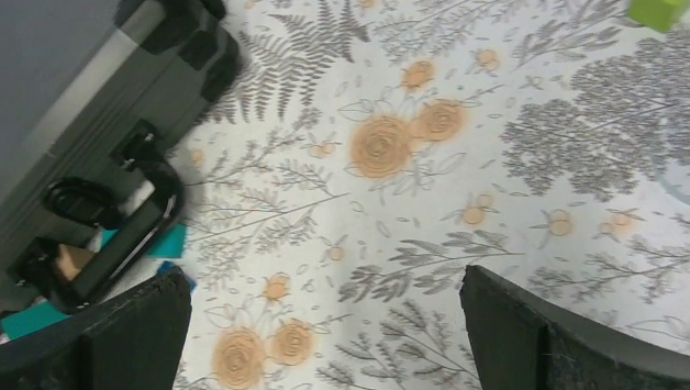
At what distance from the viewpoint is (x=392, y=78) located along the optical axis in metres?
0.336

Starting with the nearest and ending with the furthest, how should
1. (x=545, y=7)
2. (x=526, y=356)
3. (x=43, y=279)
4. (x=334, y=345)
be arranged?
1. (x=526, y=356)
2. (x=334, y=345)
3. (x=545, y=7)
4. (x=43, y=279)

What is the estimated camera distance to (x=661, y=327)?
0.236m

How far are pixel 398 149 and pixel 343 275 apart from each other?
0.295 feet

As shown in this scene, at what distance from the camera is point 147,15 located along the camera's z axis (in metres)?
0.302

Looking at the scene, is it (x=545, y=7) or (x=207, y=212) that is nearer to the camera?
(x=545, y=7)

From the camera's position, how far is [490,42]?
0.318 m

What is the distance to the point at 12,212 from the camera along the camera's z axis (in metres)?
0.318

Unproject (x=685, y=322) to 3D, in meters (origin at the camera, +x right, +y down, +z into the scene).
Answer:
(0.166, 0.063, 0.234)

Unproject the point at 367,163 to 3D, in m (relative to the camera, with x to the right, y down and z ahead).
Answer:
(0.015, -0.021, 0.323)

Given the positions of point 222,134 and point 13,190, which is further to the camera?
point 222,134

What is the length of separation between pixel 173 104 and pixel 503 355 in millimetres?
310

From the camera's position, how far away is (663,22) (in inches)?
10.79

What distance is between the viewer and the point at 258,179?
35.0 cm

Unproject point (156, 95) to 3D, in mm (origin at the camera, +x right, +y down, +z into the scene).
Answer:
(-135, -71, 338)

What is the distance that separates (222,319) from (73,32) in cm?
22.2

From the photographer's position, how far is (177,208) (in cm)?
33.0

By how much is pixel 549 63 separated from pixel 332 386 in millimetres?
238

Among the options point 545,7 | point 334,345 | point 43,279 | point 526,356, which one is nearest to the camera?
point 526,356

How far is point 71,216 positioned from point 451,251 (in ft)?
0.899

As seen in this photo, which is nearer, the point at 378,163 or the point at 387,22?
the point at 378,163

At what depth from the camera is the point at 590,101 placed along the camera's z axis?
0.283 metres

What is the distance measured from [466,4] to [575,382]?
30.2 cm
